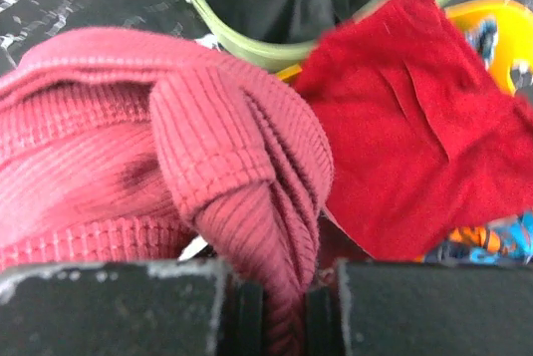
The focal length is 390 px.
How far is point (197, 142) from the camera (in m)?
0.085
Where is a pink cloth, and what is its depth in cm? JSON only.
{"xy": [126, 143], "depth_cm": 10.1}
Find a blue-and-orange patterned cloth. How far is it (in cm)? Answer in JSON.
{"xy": [513, 238], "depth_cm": 30.5}
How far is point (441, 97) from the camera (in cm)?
31.5
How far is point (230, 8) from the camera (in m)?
0.402
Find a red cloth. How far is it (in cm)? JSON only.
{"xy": [438, 153], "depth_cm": 32.0}
